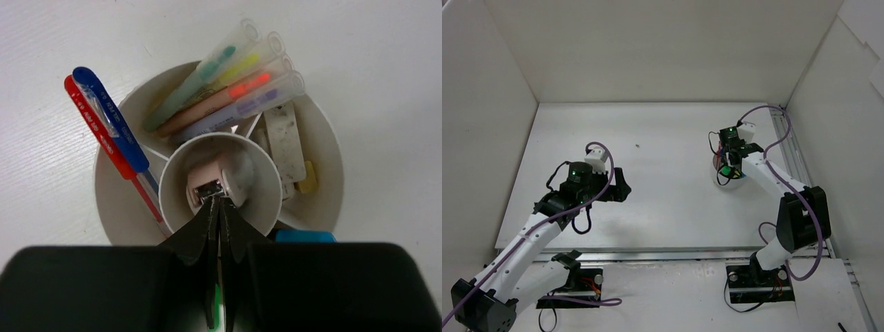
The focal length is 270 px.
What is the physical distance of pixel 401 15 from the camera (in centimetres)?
24.1

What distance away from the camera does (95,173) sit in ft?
0.516

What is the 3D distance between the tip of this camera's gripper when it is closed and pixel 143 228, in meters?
0.064

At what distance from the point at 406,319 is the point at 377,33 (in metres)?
0.281

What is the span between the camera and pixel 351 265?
3.2cm

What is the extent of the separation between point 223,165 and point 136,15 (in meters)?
0.166

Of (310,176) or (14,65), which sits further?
(14,65)

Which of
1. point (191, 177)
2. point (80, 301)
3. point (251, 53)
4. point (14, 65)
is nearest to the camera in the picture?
point (80, 301)

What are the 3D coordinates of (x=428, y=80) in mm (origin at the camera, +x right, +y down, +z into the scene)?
(192, -77, 246)

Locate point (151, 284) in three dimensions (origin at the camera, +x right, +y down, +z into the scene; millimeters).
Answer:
(-9, 17, 38)

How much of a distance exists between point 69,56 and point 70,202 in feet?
0.433

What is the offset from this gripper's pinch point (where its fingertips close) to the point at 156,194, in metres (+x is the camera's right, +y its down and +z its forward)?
(-0.040, -0.001, 0.028)

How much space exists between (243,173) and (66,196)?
0.174 metres

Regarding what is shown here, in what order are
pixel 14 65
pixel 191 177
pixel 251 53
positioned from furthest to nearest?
pixel 14 65, pixel 191 177, pixel 251 53

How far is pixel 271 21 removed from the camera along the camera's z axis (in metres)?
0.240

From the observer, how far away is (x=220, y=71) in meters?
0.153

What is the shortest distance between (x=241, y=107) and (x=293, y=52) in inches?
4.70

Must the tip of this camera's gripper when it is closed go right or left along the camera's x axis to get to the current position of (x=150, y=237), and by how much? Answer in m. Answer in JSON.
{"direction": "left", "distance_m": 0.047}

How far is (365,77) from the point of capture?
245 millimetres

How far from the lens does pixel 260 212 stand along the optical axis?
0.521ft

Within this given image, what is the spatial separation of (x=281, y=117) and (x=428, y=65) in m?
0.173

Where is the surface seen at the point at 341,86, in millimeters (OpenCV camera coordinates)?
(112, -71, 246)

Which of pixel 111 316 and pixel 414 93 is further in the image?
pixel 414 93

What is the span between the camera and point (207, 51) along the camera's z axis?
242mm

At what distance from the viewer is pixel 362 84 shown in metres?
0.246

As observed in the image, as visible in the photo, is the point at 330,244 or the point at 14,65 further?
the point at 14,65

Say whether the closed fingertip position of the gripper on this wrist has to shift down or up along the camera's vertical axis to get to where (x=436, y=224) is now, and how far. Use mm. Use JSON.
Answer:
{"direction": "down", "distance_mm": 36}
